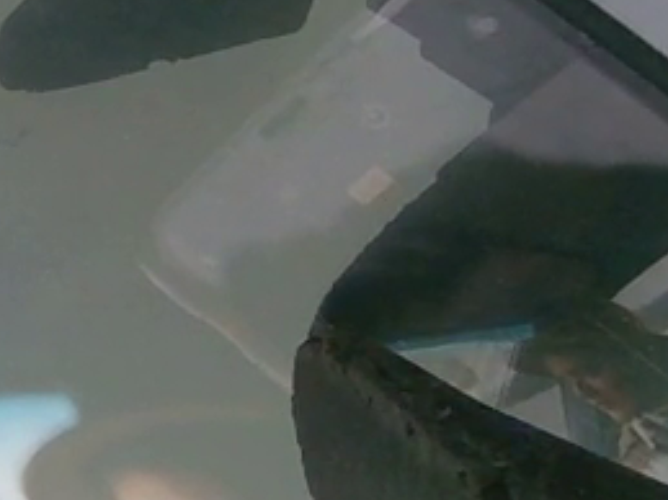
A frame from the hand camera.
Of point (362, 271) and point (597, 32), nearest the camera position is point (597, 32).
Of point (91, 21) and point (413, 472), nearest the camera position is point (413, 472).
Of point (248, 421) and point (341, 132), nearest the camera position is point (341, 132).
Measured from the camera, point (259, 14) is 12.8 cm away.
